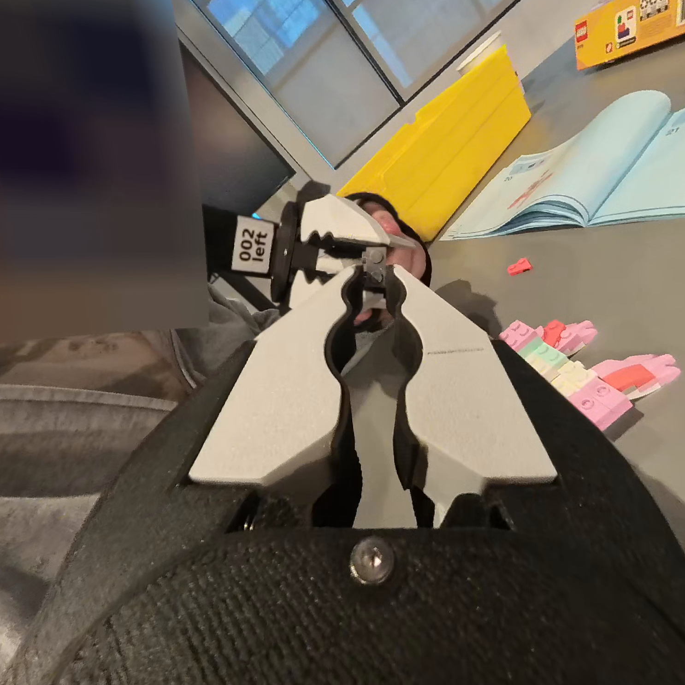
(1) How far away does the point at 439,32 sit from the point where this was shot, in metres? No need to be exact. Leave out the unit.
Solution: 2.31
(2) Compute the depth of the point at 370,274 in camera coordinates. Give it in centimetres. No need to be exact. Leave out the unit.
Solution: 14
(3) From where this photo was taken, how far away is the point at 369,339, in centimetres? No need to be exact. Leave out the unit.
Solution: 38
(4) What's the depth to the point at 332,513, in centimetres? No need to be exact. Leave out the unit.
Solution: 22
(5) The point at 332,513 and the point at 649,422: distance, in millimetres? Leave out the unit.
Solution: 163
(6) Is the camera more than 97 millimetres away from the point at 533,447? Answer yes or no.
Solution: No.
